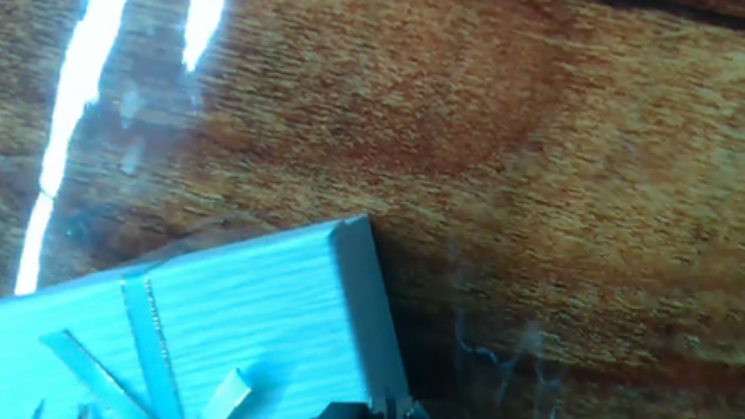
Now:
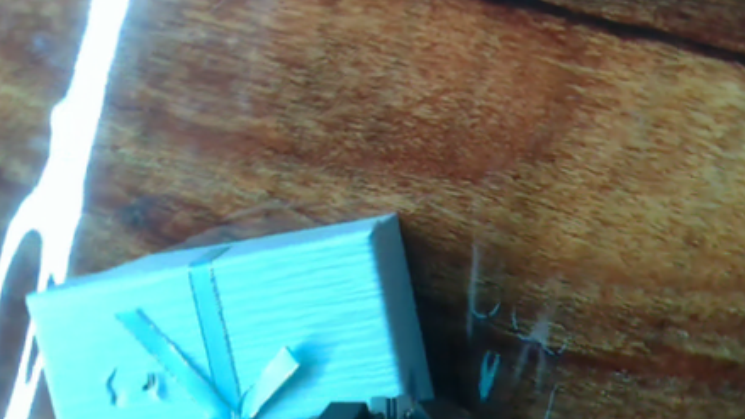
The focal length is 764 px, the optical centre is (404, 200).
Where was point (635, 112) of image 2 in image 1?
[632, 91]
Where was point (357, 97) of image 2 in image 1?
[320, 86]
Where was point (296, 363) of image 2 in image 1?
[247, 388]
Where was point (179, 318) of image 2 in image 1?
[113, 338]
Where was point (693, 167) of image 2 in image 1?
[699, 150]
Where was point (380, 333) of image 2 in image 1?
[346, 348]
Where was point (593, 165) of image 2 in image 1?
[585, 152]
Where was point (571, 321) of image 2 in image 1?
[567, 330]
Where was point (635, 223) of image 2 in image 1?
[635, 215]
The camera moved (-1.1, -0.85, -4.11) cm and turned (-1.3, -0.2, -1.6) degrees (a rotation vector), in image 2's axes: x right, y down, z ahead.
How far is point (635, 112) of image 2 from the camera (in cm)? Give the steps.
Match in image 1: (632, 91)
Lens distortion: small
Without the rotation = (632, 91) rotated by (1.3, 0.2, 1.6) degrees = (639, 80)
Shift in y = 80 - 112 = -32 px
Pixels from centre = 80 - 200 = -120 px
Depth = (focal length × move down - pixels from centre × move ahead) / shift = (764 × (-0.85) - (-120) × (-4.11)) / (-32) = (-649.4 - 493.2) / (-32) = -1142.6 / (-32) = 35.7 cm
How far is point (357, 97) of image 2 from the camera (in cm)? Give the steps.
Match in image 1: (320, 86)
Lens distortion: small
Without the rotation = (320, 86) rotated by (1.3, 0.2, 1.6) degrees = (326, 66)
Shift in x = 326 - 357 = -31 px
Pixels from centre = 326 - 404 = -78 px
Depth = (focal length × move right - pixels from centre × move ahead) / shift = (764 × (-1.1) - (-78) × (-4.11)) / (-31) = (-840.4 - 320.58) / (-31) = -1160.98 / (-31) = 37.5 cm
